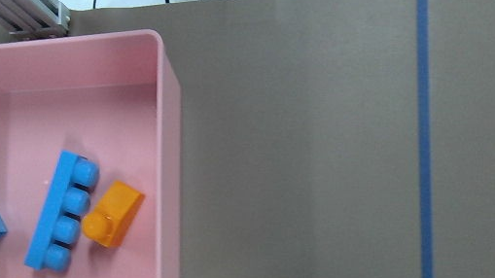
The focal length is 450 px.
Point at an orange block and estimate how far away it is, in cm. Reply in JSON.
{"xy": [106, 224], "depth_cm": 44.4}
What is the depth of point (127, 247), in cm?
47.4
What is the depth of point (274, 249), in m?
0.44
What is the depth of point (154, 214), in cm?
46.9
